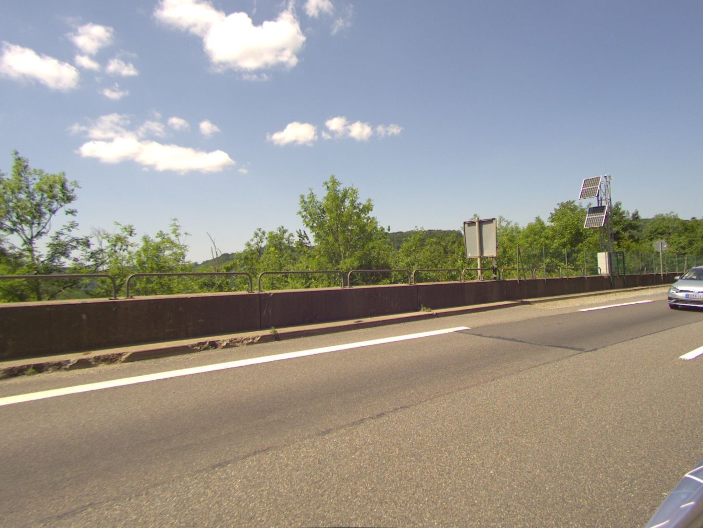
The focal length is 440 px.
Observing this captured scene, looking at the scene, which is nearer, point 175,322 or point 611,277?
point 175,322

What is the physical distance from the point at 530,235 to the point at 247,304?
92.2ft

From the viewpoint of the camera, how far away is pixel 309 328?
8.70 metres

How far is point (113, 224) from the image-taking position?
721 inches

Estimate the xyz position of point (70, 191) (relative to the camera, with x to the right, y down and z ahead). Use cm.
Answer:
(-1164, -290, 1796)

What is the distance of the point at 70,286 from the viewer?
1728 centimetres

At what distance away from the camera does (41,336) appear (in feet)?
20.5

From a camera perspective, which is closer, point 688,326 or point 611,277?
point 688,326

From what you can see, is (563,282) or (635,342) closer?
(635,342)

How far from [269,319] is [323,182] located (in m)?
9.86

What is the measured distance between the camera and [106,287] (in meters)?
16.5

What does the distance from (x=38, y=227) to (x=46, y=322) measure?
14.2m

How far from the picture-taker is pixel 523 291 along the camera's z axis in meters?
16.2

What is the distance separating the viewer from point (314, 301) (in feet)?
31.5

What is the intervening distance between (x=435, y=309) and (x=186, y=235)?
338 inches

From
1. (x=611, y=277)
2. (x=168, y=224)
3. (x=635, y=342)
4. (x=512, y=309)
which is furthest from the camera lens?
(x=611, y=277)

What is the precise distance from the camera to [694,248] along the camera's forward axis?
51.4m

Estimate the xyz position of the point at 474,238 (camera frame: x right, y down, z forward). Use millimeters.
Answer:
(4312, -857, 15321)

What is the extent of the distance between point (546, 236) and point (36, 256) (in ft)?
101

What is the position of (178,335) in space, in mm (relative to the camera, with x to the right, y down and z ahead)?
(-3001, 1183, 7546)

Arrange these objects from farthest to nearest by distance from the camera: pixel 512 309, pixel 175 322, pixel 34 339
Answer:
pixel 512 309
pixel 175 322
pixel 34 339

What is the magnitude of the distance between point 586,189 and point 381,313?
65.9 feet

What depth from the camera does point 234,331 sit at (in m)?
8.27
